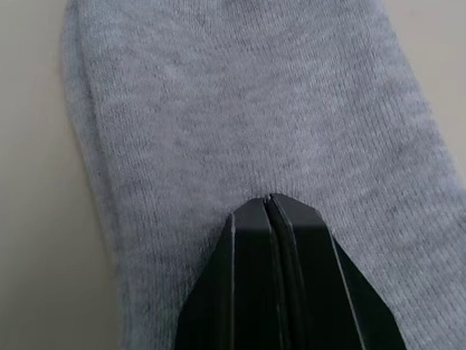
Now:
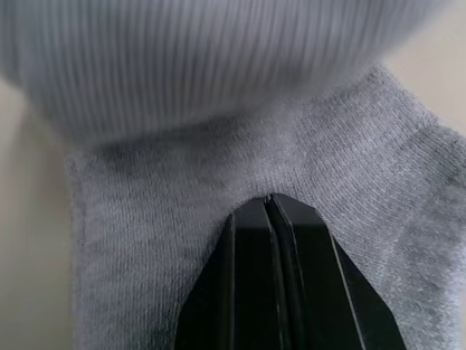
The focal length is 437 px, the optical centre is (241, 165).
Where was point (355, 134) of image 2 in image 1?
[441, 305]
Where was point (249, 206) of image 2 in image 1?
on the gripper
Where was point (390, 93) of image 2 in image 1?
out of view
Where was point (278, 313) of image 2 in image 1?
on the gripper
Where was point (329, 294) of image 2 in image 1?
on the gripper
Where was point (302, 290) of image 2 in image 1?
on the gripper
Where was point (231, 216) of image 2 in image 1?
on the gripper
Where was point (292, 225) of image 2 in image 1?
on the gripper
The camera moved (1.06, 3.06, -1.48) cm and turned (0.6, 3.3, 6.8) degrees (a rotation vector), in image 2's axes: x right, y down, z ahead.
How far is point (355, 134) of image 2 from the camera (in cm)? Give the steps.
Same point in image 1: (441, 305)
Lens distortion: small
Corrected for the turn = (441, 305) rotated by (-0.6, -3.3, -6.8) degrees = (427, 284)
Parallax in y = 284 − 134 = 150 px
Pixels from centre = 284 − 165 = 119 px
Depth = (focal length × move down − pixels from centre × move ahead) ÷ parallax = (437 × 3.06 − 119 × (-1.48)) ÷ 150 = (1337.22 − (-176.12)) ÷ 150 = 1513.34 ÷ 150 = 10.1 cm
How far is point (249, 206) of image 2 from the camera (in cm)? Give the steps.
Same point in image 1: it moves with the camera, so can't triangulate
Depth by eye ≈ 8.8 cm
